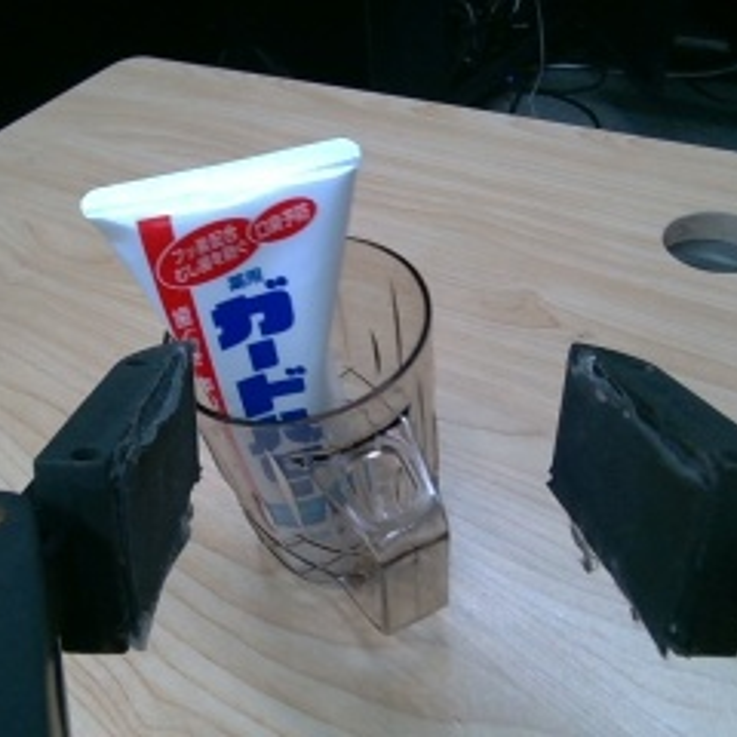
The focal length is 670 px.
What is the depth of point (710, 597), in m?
0.07
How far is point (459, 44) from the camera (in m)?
1.70
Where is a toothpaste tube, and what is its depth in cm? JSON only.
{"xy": [228, 231], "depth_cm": 14.6}
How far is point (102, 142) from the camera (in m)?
0.52
